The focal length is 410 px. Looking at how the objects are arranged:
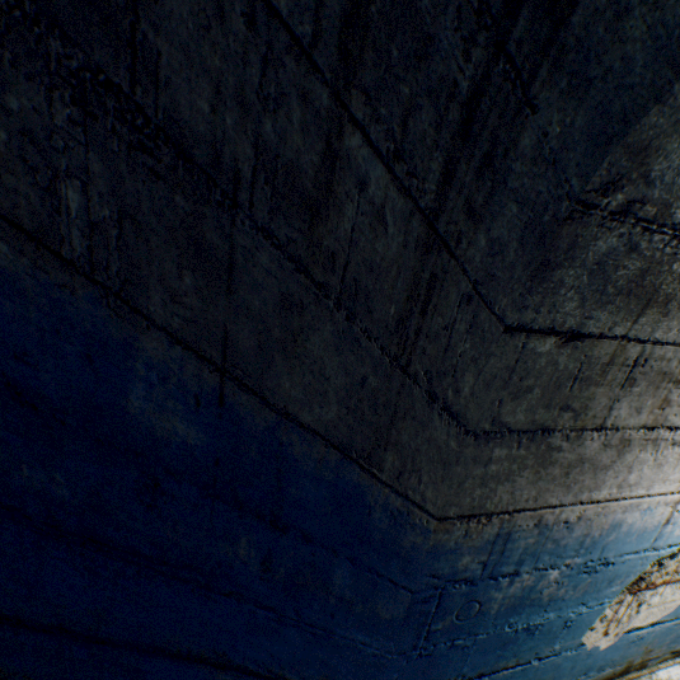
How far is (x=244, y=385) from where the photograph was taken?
3.04 feet

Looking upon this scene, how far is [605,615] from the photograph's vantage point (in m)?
1.92

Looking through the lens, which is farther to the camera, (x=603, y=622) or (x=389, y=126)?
(x=603, y=622)

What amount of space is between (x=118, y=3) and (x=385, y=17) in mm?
415

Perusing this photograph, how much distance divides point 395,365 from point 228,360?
1.34 feet

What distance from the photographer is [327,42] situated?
2.37ft

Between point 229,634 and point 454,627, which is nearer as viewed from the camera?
point 229,634

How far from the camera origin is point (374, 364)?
1.01 metres

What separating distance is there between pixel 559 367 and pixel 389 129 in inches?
33.1

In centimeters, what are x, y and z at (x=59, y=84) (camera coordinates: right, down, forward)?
(-43, -39, 66)

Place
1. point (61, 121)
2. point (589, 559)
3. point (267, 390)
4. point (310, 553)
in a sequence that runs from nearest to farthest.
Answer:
point (61, 121)
point (267, 390)
point (310, 553)
point (589, 559)

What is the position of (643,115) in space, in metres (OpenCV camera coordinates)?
(0.57, -0.42, 0.76)

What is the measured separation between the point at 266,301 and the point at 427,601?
1.28 meters

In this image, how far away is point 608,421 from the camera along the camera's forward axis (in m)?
1.36

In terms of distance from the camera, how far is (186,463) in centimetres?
95

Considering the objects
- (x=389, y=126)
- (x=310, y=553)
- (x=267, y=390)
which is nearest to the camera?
(x=389, y=126)

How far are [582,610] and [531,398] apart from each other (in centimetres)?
140

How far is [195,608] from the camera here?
112cm

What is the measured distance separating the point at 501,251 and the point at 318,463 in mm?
699

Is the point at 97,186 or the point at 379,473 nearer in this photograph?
the point at 97,186

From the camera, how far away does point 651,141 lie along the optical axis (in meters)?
0.81

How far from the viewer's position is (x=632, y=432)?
143cm

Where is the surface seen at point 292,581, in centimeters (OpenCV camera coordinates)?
(-14, 73, 119)
